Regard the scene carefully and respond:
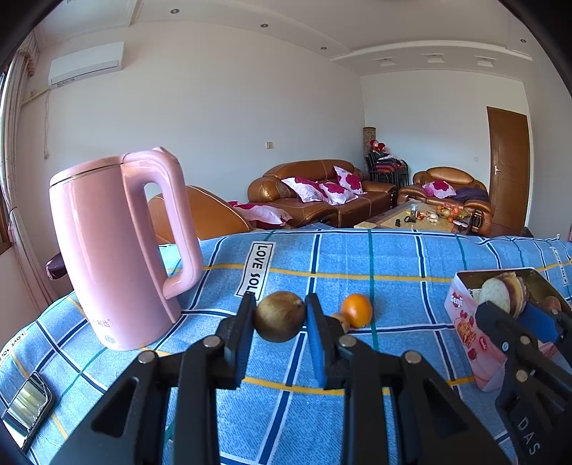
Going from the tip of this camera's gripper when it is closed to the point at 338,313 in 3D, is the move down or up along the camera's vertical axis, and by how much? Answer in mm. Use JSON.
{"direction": "down", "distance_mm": 38}

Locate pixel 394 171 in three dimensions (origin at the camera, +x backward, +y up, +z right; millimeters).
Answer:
(-3203, 1250, 1962)

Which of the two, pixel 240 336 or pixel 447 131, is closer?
pixel 240 336

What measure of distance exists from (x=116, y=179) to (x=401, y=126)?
14.887 feet

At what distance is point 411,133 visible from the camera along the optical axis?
3.174m

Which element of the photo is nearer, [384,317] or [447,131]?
[384,317]

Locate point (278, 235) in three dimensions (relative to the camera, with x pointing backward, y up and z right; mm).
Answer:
(-347, 15, -1)

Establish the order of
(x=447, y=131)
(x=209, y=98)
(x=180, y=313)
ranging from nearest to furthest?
(x=180, y=313)
(x=209, y=98)
(x=447, y=131)

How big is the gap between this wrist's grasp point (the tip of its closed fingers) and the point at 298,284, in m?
0.154

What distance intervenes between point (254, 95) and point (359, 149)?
95.18 inches

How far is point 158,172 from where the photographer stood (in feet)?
0.601

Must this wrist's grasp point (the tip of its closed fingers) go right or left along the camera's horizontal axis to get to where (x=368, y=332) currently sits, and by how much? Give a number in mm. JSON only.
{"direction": "right", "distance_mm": 98}

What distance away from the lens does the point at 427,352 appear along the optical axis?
16.6 centimetres

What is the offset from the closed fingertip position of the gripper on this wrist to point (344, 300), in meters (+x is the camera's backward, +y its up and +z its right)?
(-0.102, -0.028, 0.074)

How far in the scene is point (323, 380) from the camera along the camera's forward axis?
0.063 m

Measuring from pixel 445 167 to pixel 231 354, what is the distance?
13.475ft

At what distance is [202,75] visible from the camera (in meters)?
1.734

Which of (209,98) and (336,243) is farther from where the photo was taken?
(209,98)

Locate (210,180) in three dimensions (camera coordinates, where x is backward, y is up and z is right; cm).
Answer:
(-217.8, 68.2, -72.9)

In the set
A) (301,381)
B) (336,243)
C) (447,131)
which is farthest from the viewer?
(447,131)

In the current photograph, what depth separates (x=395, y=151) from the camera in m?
3.532

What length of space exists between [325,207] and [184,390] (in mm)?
2037

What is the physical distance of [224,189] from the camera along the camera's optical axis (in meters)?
2.308

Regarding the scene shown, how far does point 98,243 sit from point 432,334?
0.365m

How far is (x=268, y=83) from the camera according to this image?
2.269 metres

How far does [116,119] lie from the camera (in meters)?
1.350

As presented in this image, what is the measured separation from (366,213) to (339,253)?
2.360 meters
